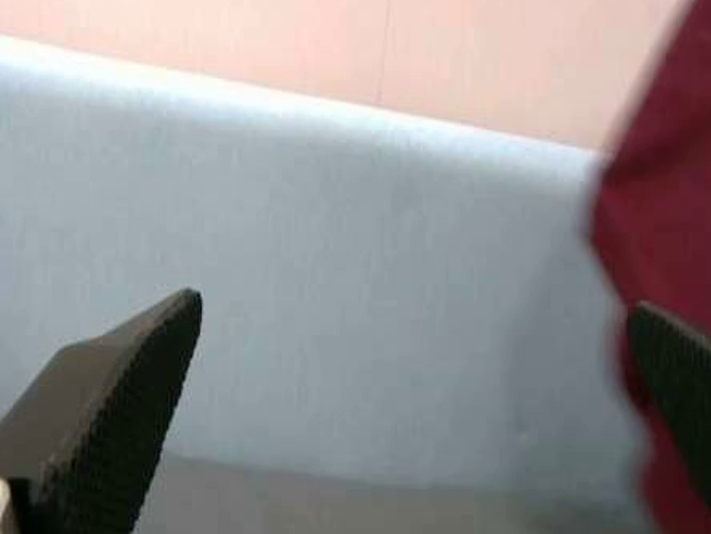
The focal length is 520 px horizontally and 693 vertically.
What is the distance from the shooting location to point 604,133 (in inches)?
31.33

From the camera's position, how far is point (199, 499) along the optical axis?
1.917ft

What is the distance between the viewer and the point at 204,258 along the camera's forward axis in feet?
2.247

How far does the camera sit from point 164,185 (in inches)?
26.06

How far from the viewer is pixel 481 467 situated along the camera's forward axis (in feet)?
2.450

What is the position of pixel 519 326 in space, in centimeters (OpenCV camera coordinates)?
(22.8, 6.3, 71.0)

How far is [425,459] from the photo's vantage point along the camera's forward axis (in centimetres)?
74.1

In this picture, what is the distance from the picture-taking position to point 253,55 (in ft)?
2.466

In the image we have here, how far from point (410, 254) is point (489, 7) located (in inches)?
11.53

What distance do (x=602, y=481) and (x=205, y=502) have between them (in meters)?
0.571

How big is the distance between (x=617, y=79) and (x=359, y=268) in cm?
45.4

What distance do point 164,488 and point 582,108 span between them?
2.321 feet

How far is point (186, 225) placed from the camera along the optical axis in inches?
26.57

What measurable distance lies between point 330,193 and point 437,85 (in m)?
0.223

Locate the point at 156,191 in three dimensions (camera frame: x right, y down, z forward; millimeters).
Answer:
(-251, -70, 662)

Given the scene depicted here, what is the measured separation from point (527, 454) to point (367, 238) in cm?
33.9

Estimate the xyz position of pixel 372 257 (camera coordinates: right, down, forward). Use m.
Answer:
(0.023, -0.008, 0.691)

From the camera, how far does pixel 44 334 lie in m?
0.679
